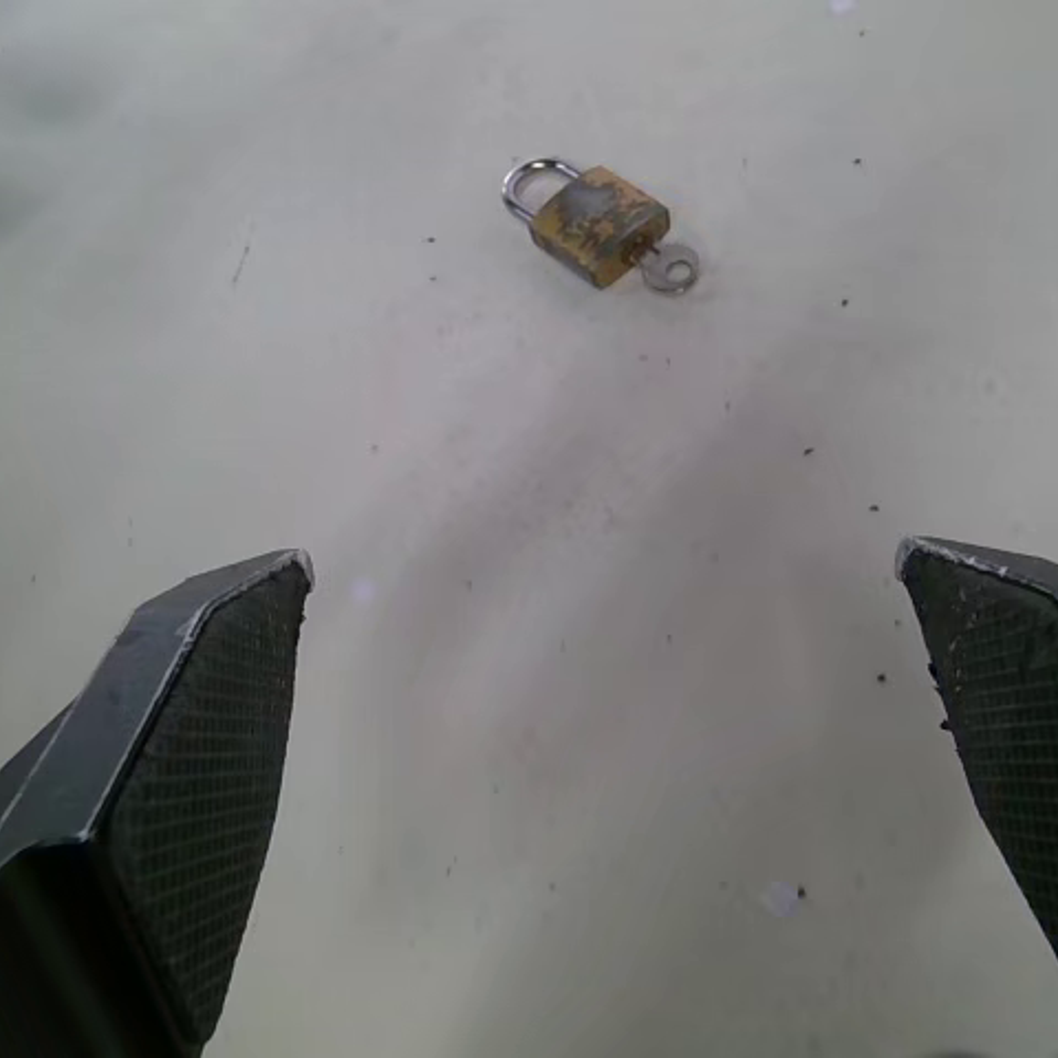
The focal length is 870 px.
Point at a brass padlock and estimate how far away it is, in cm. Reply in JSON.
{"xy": [600, 223], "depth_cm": 18.0}
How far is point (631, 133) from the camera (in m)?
0.20
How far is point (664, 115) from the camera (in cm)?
19.5
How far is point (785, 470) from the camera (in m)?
0.15
